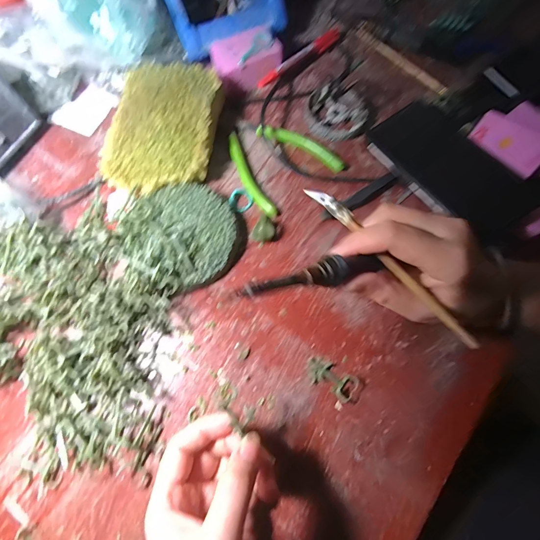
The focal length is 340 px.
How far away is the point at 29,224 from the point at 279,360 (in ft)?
0.791

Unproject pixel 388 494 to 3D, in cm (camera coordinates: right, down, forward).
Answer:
(9.0, 17.0, 25.5)

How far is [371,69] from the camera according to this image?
1.332 ft

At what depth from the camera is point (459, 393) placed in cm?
28.3

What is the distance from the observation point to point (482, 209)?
364 mm

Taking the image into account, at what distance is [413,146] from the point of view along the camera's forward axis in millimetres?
397

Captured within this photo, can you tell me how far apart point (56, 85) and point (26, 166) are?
94 mm

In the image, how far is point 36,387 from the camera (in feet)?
0.855

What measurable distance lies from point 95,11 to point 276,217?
25.1 cm

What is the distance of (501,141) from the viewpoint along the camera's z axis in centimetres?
33.4

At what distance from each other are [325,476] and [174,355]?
154 mm

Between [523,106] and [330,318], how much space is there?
28.8cm

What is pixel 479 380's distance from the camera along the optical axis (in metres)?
0.288

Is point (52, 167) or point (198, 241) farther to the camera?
point (52, 167)

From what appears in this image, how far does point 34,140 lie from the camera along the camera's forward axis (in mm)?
371

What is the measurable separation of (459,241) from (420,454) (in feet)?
0.557

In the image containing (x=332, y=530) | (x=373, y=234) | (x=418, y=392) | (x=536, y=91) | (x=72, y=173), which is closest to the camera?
(x=373, y=234)

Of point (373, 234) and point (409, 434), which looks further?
point (409, 434)

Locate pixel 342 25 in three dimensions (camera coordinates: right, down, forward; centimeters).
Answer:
(9.2, -31.1, 42.7)

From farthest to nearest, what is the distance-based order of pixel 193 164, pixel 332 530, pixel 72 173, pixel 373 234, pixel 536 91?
1. pixel 536 91
2. pixel 72 173
3. pixel 193 164
4. pixel 332 530
5. pixel 373 234

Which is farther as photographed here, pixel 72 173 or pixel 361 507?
pixel 72 173

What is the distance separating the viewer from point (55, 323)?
0.282 metres

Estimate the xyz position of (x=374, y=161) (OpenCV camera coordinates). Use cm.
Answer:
(11.1, -11.6, 36.0)
